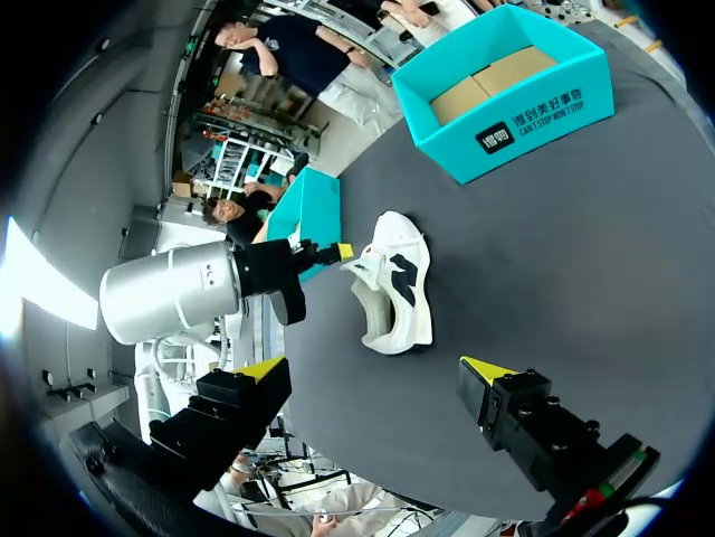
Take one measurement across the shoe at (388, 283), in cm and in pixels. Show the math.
Real size ~ 14.0 cm
Endpoints: (354, 294), (426, 272)
Apparent size = sqrt((426 - 354)**2 + (294 - 272)**2) = 75 px
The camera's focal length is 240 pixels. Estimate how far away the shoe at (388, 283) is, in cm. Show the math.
Depth = focal length * real size / apparent size = 240 * 14.0 / 75 = 44.8 cm
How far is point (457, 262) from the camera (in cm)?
39.7
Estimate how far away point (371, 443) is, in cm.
47.8
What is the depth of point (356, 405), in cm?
54.0
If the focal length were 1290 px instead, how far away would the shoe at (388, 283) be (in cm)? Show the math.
Depth = focal length * real size / apparent size = 1290 * 14.0 / 75 = 240.8 cm
